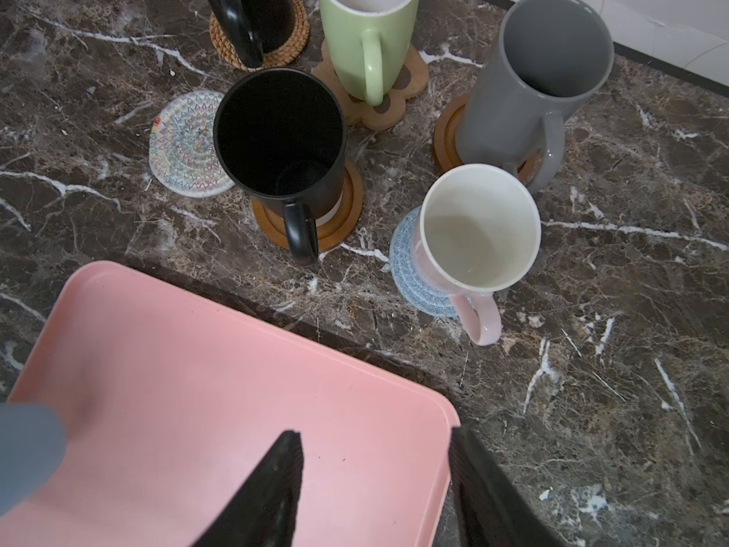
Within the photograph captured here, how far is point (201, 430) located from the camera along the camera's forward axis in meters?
0.28

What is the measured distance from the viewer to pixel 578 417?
0.933ft

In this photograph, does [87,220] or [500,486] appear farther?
[87,220]

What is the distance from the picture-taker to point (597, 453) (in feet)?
0.92

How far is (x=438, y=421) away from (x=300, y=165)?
26.3 centimetres

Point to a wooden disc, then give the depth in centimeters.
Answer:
(346, 208), 30.3 centimeters

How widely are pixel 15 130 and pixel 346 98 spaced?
336 mm

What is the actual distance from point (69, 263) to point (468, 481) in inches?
15.28

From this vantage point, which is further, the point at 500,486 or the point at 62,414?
the point at 62,414

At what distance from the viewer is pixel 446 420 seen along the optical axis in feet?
0.91

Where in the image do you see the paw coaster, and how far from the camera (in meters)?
(415, 76), 0.329 meters

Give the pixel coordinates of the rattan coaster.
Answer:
(292, 45)

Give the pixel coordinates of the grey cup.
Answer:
(541, 80)

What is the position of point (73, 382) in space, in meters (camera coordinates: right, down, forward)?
(-0.262, 0.091, 0.287)

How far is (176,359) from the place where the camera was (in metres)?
0.29

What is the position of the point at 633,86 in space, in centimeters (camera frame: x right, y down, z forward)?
(30.8, -20.0, 33.5)

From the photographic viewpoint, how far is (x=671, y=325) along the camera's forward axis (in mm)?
297

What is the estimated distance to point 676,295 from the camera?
0.30 metres

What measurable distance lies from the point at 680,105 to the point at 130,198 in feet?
1.98

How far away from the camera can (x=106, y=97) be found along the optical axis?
13.00 inches

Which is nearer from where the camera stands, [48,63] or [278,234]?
[278,234]
